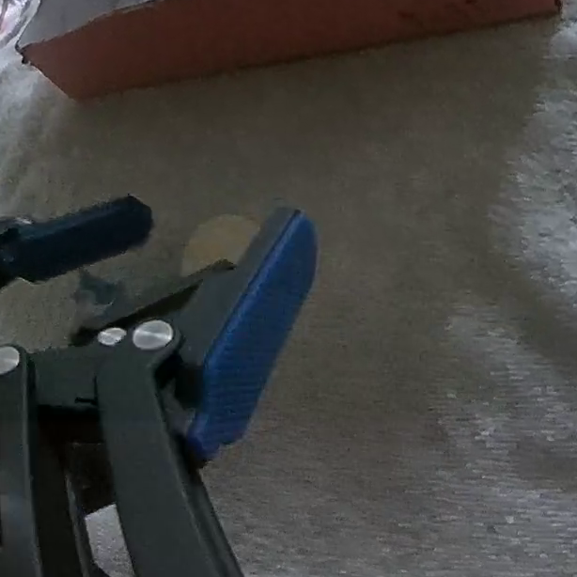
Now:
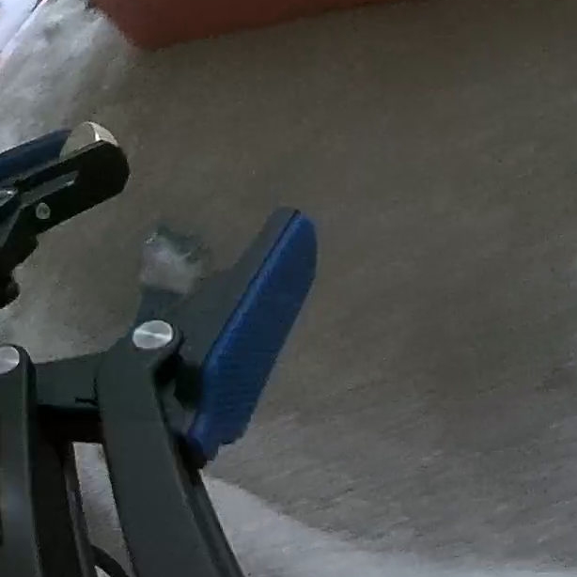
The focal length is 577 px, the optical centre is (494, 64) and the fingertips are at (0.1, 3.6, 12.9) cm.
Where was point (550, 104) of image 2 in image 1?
[433, 167]
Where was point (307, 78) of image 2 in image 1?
[222, 135]
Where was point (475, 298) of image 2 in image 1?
[360, 354]
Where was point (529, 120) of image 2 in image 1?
[414, 182]
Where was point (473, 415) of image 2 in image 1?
[358, 463]
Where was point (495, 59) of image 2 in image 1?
[388, 120]
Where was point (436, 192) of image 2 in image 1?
[341, 251]
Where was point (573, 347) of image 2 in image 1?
[446, 404]
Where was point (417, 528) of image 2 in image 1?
[312, 565]
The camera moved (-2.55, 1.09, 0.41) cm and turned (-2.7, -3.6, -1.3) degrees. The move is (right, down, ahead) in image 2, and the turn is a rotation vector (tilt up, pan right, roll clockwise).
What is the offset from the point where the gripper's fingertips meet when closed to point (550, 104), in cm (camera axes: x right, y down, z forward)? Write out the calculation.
Same point in image 1: (433, 167)
Lens distortion: small
Corrected for the turn = (433, 167) rotated by (2.7, 3.6, 1.3) degrees = (468, 138)
Disparity in x = 468 - 550 = -82 px
Pixels from centre = 468 - 494 = -26 px
Depth = (focal length * move right - pixels from centre * move ahead) / disparity = (577 * (-2.55) - (-26) * 0.41) / (-82) = (-1471.35 - (-10.66)) / (-82) = -1460.69 / (-82) = 17.8 cm
Right of the camera = (x - centre x) * depth / focal length = (550 - 494) * 17.8 / 577 = 1.7 cm
Down from the camera = (y - centre y) * depth / focal length = (104 - 64) * 17.8 / 577 = 1.2 cm
From the fingertips = (right, down, depth) - fingertips = (1.7, 1.2, 17.8) - (0.1, 3.6, 12.9) = (1.6, -2.4, 4.9) cm
Between the fingers? no
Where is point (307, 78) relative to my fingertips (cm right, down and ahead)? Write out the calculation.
Same point in image 1: (222, 135)
Lens distortion: too large to triangulate
Depth ≈ 21.5 cm
Right of the camera ≈ -7.2 cm
Down from the camera ≈ 0.5 cm
From the fingertips = (right, down, depth) - fingertips = (-7.2, 0.5, 21.5) - (0.1, 3.6, 12.9) = (-7.3, -3.1, 8.6) cm
Between the fingers? no
